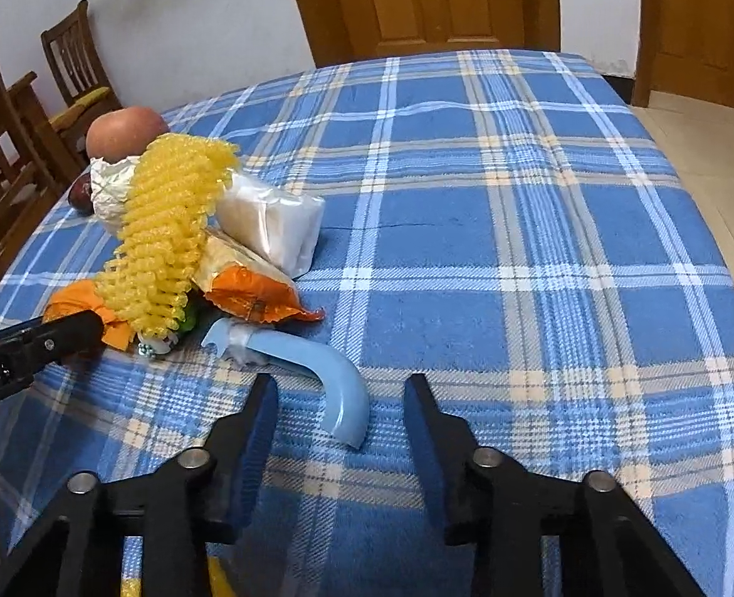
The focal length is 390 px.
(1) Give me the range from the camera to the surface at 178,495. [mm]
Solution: 62 millimetres
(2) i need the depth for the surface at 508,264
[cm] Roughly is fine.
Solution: 15 centimetres
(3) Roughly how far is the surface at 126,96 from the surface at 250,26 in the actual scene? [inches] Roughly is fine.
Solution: 31 inches
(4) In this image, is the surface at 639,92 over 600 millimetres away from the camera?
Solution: Yes
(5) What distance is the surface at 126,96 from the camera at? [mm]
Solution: 1456 millimetres
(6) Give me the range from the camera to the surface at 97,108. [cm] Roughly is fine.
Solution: 125 centimetres
